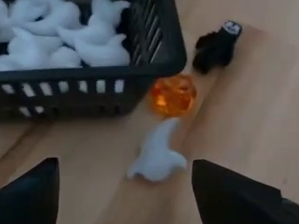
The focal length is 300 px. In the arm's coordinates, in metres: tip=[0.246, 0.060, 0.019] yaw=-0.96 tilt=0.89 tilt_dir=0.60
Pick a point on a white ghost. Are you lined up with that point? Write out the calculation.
White ghost: at (159, 155)
Going straight down, the gripper lands at: (129, 197)
Gap right in the image ~ 0.014 m
Gap up in the image ~ 0.017 m
Image right, in the arm's axes = (cos(yaw), sin(yaw)) = (cos(-0.96), sin(-0.96)) = (0.574, -0.819)
Image up, in the arm's axes = (-sin(yaw), cos(yaw)) = (0.819, 0.574)
Move = gap right * image right + gap up * image up = 0.014 * (0.574, -0.819) + 0.017 * (0.819, 0.574) = (0.022, -0.002) m
Goal = tip + move = (0.246, 0.060) + (0.022, -0.002) = (0.268, 0.058) m
Distance to move = sqrt(0.022**2 + (-0.002)**2) = 0.022 m
Lined up (within 0.02 m)? 0.022 >= 0.02, so no
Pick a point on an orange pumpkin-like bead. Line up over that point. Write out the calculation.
Orange pumpkin-like bead: at (171, 96)
Going straight down, the gripper lands at: (129, 197)
Gap right in the image ~ 0.022 m
Gap up in the image ~ 0.048 m
Image right, in the arm's axes = (cos(yaw), sin(yaw)) = (cos(-0.96), sin(-0.96)) = (0.574, -0.819)
Image up, in the arm's axes = (-sin(yaw), cos(yaw)) = (0.819, 0.574)
Move = gap right * image right + gap up * image up = 0.022 * (0.574, -0.819) + 0.048 * (0.819, 0.574) = (0.052, 0.010) m
Goal = tip + move = (0.246, 0.060) + (0.052, 0.010) = (0.298, 0.070) m
Distance to move = sqrt(0.052**2 + 0.010**2) = 0.053 m
Lined up already (within 0.02 m)? 0.053 >= 0.02, so no
